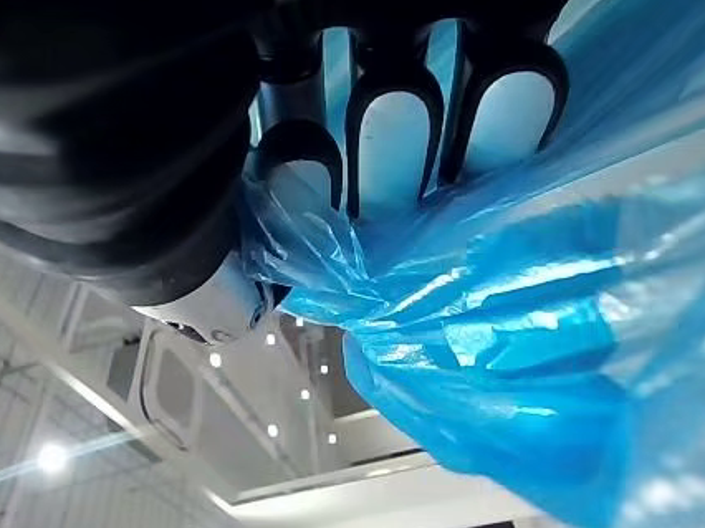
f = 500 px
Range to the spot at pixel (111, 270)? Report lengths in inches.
about 2.7 inches
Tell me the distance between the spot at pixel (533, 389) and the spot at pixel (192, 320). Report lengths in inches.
about 3.0 inches
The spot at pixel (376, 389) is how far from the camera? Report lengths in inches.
about 5.0 inches
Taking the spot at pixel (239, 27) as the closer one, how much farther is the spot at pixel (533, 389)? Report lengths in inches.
about 2.4 inches
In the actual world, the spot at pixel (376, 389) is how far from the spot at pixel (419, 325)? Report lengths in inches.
about 1.1 inches
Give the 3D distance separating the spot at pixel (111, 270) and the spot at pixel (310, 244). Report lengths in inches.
about 1.5 inches
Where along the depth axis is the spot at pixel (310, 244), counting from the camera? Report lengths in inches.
about 3.8 inches
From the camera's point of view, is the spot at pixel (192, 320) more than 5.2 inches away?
no
